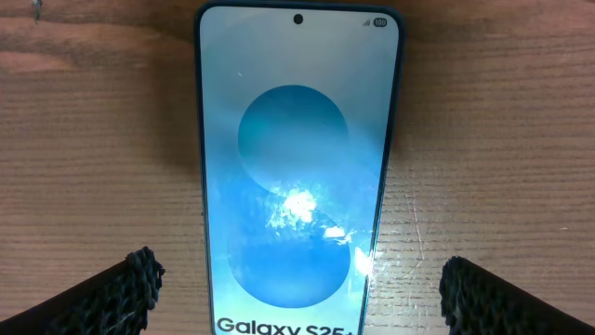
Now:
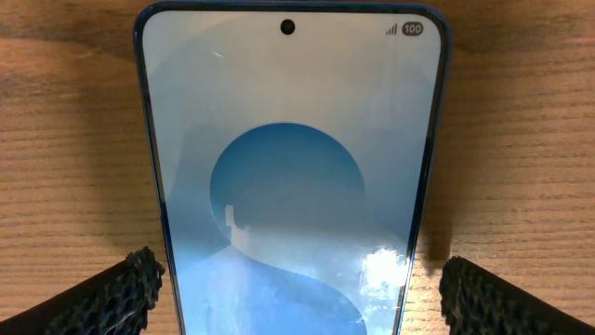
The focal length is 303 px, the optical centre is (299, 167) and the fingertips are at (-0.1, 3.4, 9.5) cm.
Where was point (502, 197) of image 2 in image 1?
[449, 149]
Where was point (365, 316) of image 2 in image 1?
[349, 239]
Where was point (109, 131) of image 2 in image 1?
[165, 92]
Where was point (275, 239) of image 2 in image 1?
[283, 174]
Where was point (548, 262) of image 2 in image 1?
[486, 202]
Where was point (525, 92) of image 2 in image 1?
[461, 71]
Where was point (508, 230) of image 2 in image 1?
[454, 175]
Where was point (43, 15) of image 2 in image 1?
[128, 8]
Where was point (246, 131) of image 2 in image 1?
[267, 90]
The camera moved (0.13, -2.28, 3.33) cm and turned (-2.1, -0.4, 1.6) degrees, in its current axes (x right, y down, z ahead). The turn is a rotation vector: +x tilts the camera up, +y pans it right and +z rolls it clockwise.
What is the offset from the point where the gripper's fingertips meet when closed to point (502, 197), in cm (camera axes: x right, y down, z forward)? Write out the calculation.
Match in image 1: (449, 149)
Lens distortion: small
With the camera's turn undone = (449, 149) rotated by (2.1, 0.4, -1.6) degrees = (451, 133)
Shift in y = 133 - 197 = -64 px
Pixels from centre = 133 - 167 = -34 px
Depth = (focal length * move down - pixels from centre * move ahead) / shift = (303 * (-2.28) - (-34) * 3.33) / (-64) = (-690.84 - (-113.22)) / (-64) = -577.62 / (-64) = 9.0 cm
Right of the camera = (x - centre x) * depth / focal length = (502 - 299) * 9.0 / 303 = 6.0 cm
Down from the camera = (y - centre y) * depth / focal length = (197 - 167) * 9.0 / 303 = 0.9 cm
From the fingertips = (right, down, depth) - fingertips = (6.0, 0.9, 9.0) - (-0.1, 3.4, 9.5) = (6.1, -2.5, -0.5) cm
If I closed now, would that point be between the fingertips? no
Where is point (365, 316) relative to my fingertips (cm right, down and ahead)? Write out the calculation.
Match in image 1: (349, 239)
Lens distortion: small
With the camera's turn undone = (349, 239) rotated by (2.1, 0.4, -1.6) degrees = (353, 226)
Shift in y = 226 - 316 = -90 px
Pixels from centre = 226 - 167 = 59 px
Depth = (focal length * move down - pixels from centre * move ahead) / shift = (303 * (-2.28) - 59 * 3.33) / (-90) = (-690.84 - 196.47) / (-90) = -887.31 / (-90) = 9.9 cm
Right of the camera = (x - centre x) * depth / focal length = (365 - 299) * 9.9 / 303 = 2.2 cm
Down from the camera = (y - centre y) * depth / focal length = (316 - 167) * 9.9 / 303 = 4.9 cm
From the fingertips = (right, down, depth) - fingertips = (2.2, 4.9, 9.9) - (-0.1, 3.4, 9.5) = (2.3, 1.5, 0.4) cm
If I closed now, would that point be between the fingertips? maybe
